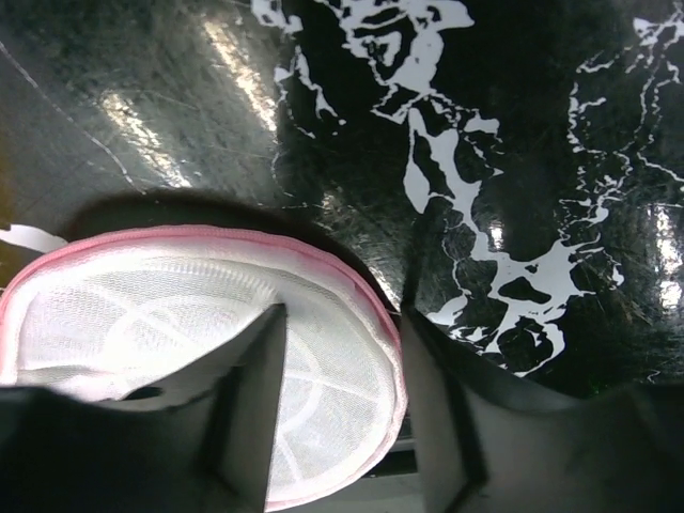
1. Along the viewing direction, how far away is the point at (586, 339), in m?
It's roughly 0.151 m from the lens.
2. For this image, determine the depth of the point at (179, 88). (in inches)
Close to 4.0 in.
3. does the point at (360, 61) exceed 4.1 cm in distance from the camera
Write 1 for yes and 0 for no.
1
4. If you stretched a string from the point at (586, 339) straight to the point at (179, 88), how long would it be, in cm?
It's about 15.4 cm.
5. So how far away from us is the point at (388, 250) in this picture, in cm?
Around 13.0 cm.
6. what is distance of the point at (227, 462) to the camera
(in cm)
I'd say 7.6 cm.
